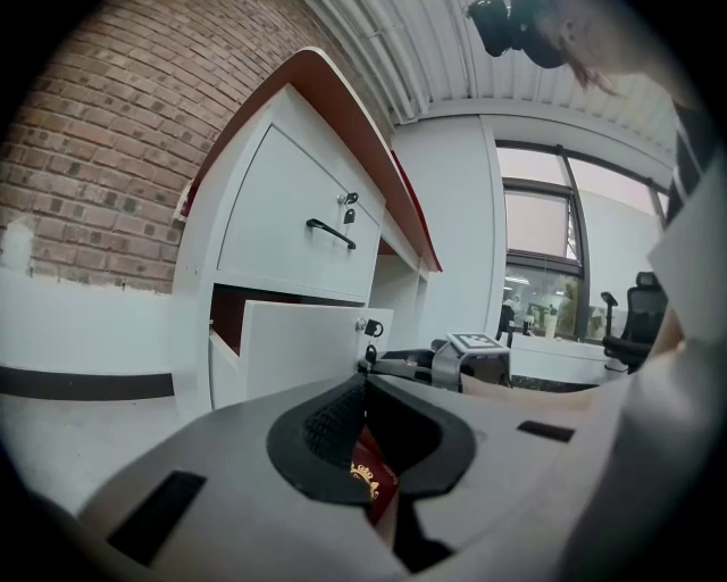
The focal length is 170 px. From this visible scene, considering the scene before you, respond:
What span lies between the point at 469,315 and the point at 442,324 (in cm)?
22.1

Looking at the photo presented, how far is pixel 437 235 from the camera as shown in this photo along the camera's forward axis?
1356 millimetres

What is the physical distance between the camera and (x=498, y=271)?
111.1 cm

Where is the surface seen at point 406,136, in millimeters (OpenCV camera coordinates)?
(532, -1851, 1622)

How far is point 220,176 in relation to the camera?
0.424ft

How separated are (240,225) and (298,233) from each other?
0.246ft

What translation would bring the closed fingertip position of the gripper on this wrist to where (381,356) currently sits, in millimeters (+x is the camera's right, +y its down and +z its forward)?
(19, 37, 117)

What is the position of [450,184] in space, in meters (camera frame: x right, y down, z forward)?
(0.821, -0.986, 1.343)

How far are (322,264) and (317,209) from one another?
0.264ft

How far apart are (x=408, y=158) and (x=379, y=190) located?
1761mm

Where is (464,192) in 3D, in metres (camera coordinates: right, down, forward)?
(0.913, -0.879, 1.281)

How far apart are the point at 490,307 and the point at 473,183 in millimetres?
1108

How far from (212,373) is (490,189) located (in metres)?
1.924

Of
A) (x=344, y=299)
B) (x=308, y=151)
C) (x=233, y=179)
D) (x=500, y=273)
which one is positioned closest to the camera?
(x=233, y=179)

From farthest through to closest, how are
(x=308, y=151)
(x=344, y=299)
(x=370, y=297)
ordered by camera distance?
(x=370, y=297), (x=344, y=299), (x=308, y=151)

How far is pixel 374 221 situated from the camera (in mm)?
372

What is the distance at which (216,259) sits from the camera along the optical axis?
0.425 feet

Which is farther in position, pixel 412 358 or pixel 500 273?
pixel 500 273

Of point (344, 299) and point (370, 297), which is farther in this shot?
point (370, 297)

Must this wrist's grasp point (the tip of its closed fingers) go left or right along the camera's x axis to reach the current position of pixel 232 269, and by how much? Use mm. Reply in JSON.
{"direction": "left", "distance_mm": 135}

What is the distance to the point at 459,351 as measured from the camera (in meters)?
0.171

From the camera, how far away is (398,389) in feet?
0.281

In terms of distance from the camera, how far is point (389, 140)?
5.272 feet

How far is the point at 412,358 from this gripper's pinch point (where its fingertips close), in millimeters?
117

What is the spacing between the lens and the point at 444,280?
1295 millimetres

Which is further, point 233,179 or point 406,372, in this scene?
point 406,372

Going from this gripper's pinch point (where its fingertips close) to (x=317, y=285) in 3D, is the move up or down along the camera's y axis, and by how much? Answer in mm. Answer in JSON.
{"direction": "up", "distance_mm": 61}
